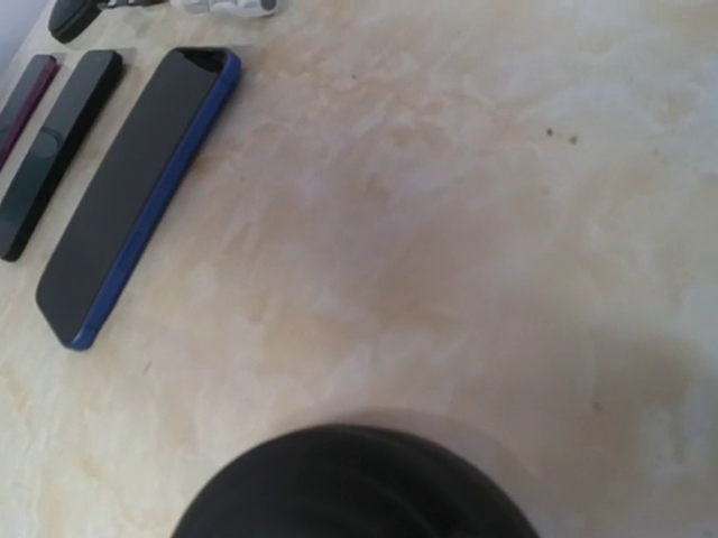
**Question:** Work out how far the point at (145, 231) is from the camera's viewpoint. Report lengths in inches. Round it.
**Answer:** 9 in

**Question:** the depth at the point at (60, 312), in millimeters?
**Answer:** 241 mm

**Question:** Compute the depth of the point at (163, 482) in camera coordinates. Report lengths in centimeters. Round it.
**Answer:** 17 cm

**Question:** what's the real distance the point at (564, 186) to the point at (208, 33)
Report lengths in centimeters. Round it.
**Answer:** 22 cm

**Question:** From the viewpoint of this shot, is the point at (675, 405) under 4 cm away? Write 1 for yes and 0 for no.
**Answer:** 0

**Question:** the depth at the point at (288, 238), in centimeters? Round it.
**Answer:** 18 cm

